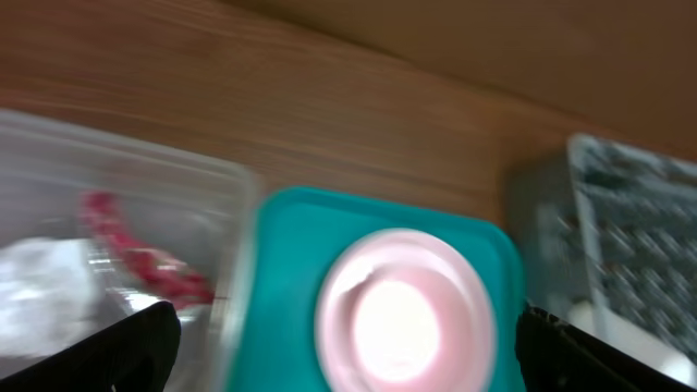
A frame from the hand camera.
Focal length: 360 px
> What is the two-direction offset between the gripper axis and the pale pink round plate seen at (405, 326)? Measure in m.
right: 0.056 m; down: 0.197 m
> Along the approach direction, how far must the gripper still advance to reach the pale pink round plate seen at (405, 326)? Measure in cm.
18.7 cm
